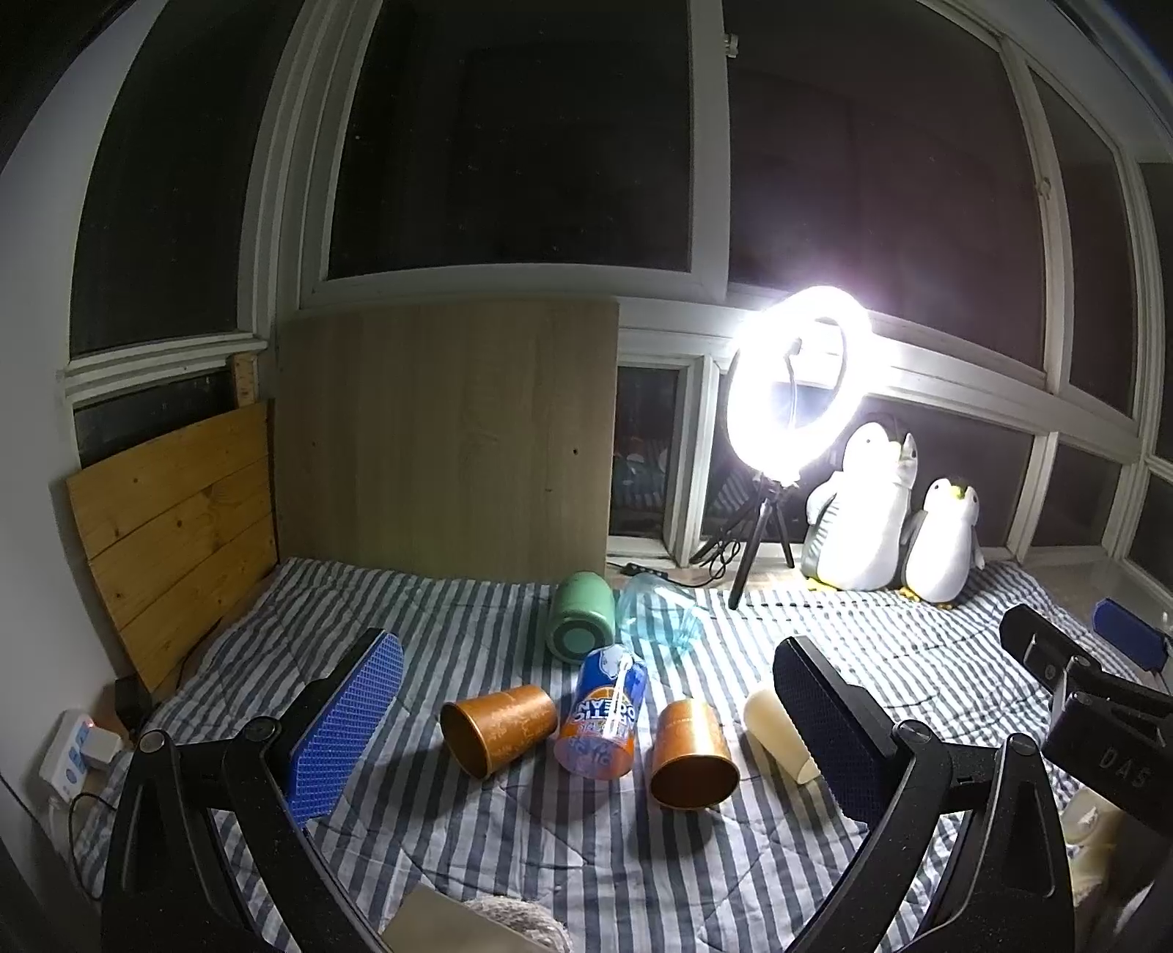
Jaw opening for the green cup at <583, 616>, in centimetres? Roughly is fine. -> 8 cm
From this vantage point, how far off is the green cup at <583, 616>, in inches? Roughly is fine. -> 19 in
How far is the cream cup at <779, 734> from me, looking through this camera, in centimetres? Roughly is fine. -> 34 cm
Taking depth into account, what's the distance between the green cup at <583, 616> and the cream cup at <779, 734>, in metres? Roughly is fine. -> 0.24 m
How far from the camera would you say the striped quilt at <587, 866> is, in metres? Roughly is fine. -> 0.26 m
